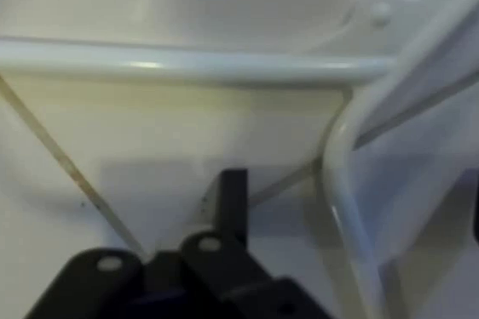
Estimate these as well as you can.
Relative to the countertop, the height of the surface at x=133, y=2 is 0.0 cm.
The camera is 14.5 cm above the countertop.
